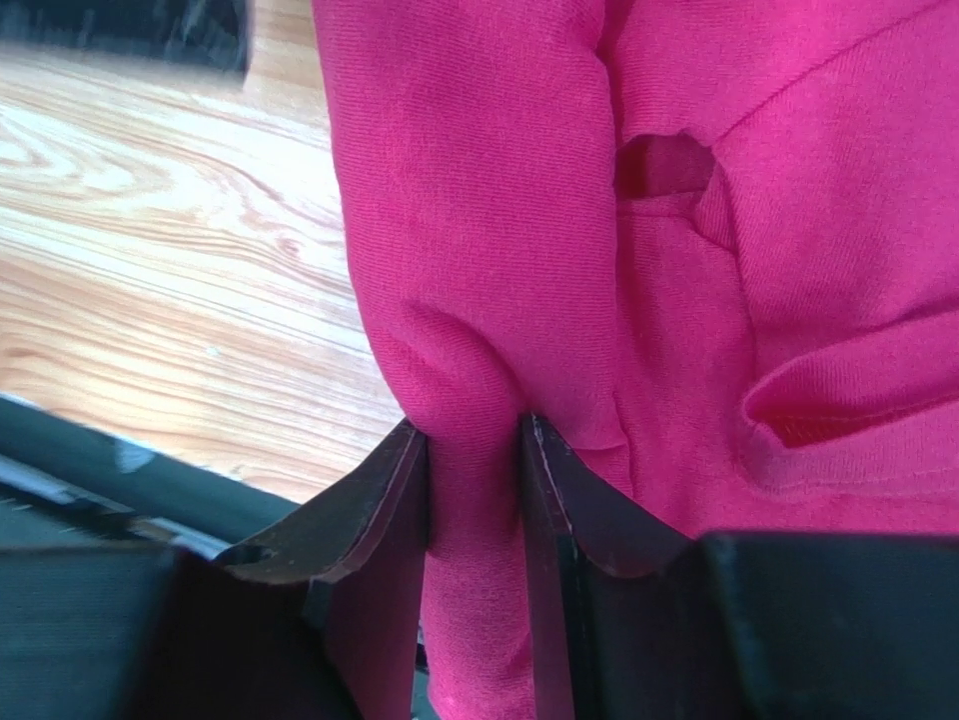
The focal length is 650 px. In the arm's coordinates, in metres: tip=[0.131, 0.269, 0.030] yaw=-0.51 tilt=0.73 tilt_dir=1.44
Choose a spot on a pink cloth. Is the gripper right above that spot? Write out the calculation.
Pink cloth: at (799, 318)
Where the gripper would land: (471, 432)
Gap right in the picture ≈ 0.068 m
Gap up in the picture ≈ 0.028 m
Picture right, in the arm's axes = (cos(yaw), sin(yaw)) = (cos(-0.51), sin(-0.51)) = (0.873, -0.488)
Picture up, in the arm's axes = (-sin(yaw), cos(yaw)) = (0.488, 0.873)
Move = gap right × picture right + gap up × picture up = 0.068 × (0.873, -0.488) + 0.028 × (0.488, 0.873) = (0.073, -0.009) m
Target = tip + move = (0.131, 0.269) + (0.073, -0.009) = (0.204, 0.260) m
Length of the move = √(0.073² + (-0.009)²) = 0.074 m
Lined up (within 0.02 m)? 0.074 ≥ 0.02, so no
